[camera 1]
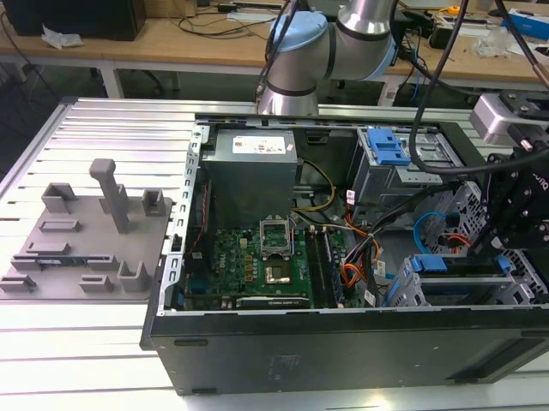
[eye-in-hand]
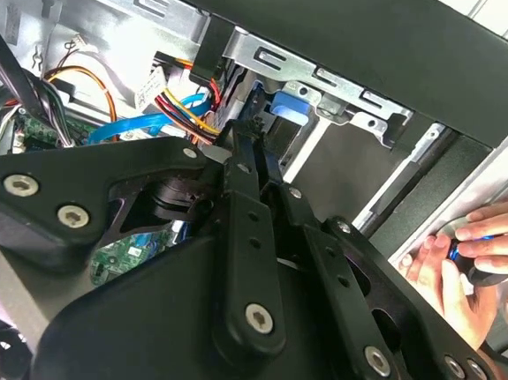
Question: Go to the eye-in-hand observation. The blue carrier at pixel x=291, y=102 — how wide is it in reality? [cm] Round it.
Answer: 1 centimetre

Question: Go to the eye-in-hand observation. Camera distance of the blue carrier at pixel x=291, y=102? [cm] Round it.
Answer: 15 centimetres

